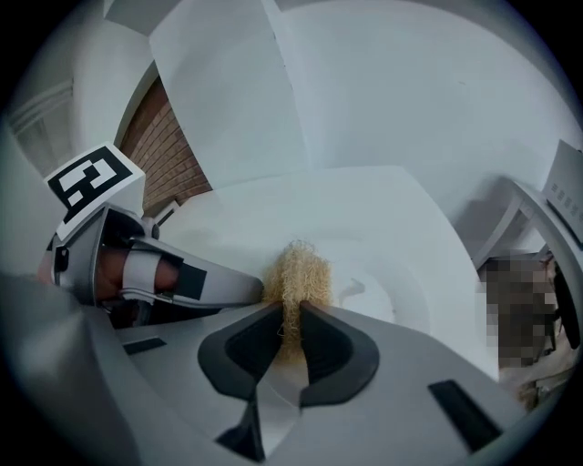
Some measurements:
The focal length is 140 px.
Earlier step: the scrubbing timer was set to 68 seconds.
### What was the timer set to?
68 seconds

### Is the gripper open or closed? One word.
Closed

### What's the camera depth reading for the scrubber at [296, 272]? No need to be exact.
113 millimeters

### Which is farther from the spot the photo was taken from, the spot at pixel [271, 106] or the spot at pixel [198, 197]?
the spot at pixel [198, 197]

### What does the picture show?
A gripper with black fingertips holds a tan, bristly object over a white surface.

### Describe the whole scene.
A grey gripper with black tips holds a bristly, straw-coloured object above a smooth white surface. Another grey device with a black-and-white square marker reaches in from the left, with part of a hand visible in it. Pale walls, a patch of brick pattern and a white piece of furniture are in the background, and an area on the right is pixelated.

